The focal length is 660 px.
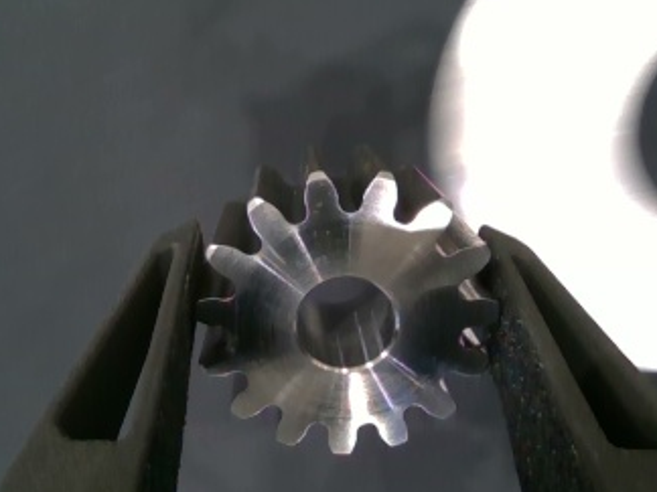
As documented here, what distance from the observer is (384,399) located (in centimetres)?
11.1

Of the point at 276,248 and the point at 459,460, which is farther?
the point at 459,460

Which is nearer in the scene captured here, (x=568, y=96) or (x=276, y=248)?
(x=276, y=248)

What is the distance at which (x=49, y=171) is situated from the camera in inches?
7.45

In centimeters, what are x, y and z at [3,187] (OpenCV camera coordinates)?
(-9.7, -1.8, 19.0)

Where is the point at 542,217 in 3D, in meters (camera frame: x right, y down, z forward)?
(0.059, -0.008, 0.189)

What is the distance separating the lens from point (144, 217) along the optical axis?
0.192m

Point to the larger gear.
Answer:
(341, 316)

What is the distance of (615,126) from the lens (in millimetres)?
185

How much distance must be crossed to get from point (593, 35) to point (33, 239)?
0.168 metres

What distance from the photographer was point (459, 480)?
0.697 ft

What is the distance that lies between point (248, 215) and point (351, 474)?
12.7cm

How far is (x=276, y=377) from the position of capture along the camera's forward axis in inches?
4.29

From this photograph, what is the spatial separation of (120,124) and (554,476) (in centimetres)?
14.9

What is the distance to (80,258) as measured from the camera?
0.195 m

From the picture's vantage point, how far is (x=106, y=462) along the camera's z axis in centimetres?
7.2

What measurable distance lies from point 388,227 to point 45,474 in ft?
0.201

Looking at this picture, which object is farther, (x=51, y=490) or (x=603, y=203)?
(x=603, y=203)
